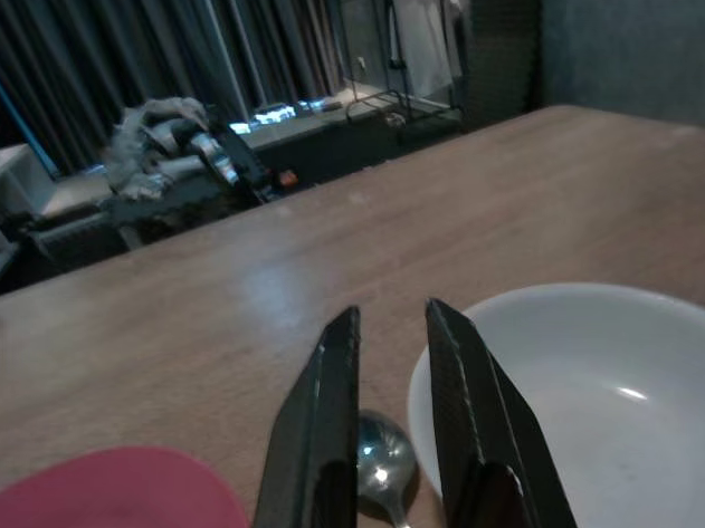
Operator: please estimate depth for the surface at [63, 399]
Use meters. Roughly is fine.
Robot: Around 0.36 meters
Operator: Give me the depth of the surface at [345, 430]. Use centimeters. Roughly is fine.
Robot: Around 7 centimeters
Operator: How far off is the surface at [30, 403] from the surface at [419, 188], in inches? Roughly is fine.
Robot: Around 18 inches
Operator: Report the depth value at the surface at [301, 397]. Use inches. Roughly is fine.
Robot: Around 3 inches
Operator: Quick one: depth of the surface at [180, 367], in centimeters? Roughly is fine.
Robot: Around 36 centimeters
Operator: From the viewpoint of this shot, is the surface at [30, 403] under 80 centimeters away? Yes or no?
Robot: Yes
